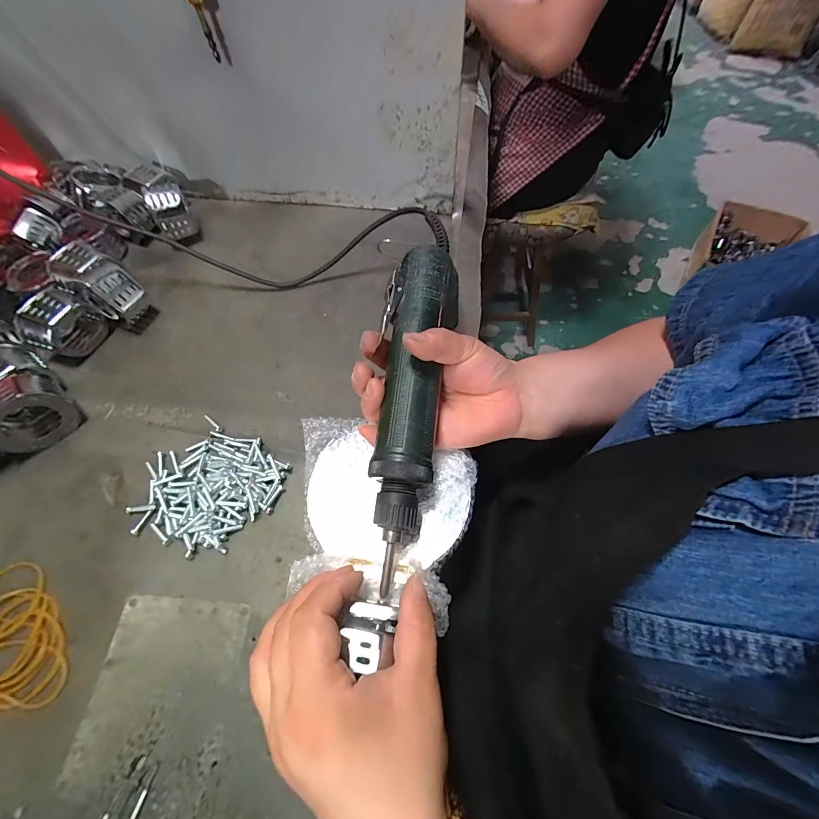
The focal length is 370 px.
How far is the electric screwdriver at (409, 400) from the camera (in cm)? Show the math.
Edges: (436, 247), (381, 599)
True size across the line of sight ≈ 25.0 cm
Size in the image = √((436 - 381)² + (599 - 247)²) = 356 px
Distance = focal length × true size / size in the image = 370 × 25.0 / 356 = 26.0 cm
